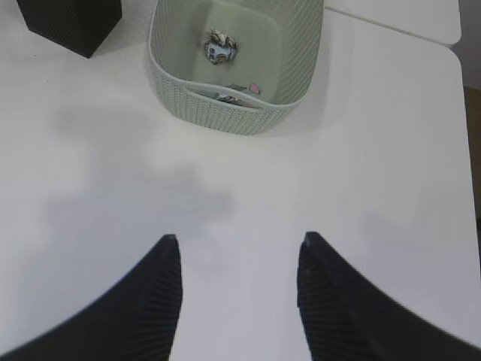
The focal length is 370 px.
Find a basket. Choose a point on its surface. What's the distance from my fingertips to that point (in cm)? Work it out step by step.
Where the fingertips would meet: pixel (238, 243), depth: about 12.1 cm
Basket: pixel (276, 33), depth: about 46.2 cm
Forward = object depth - fingertip depth = 46.2 - 12.1 = 34.1 cm
Right of the fingertips: about 4.4 cm
Down from the fingertips: about -19.1 cm
Straight-line distance = sqrt(forward^2 + right^2 + down^2) = sqrt(34.1^2 + 4.4^2 + (-19.1)^2) = 39.3 cm
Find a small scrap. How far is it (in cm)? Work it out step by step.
Location: (221, 47)
Opposite edges: (205, 43), (235, 55)
Span in pixels = sqrt((235 - 205)^2 + (55 - 43)^2) = 32 px
Actual span: about 3.7 cm
Distance = focal length * actual span / span in pixels = 370 * 3.7 / 32 = 42.8 cm
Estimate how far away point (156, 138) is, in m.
0.38
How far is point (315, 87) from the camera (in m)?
0.45
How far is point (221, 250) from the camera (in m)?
0.35
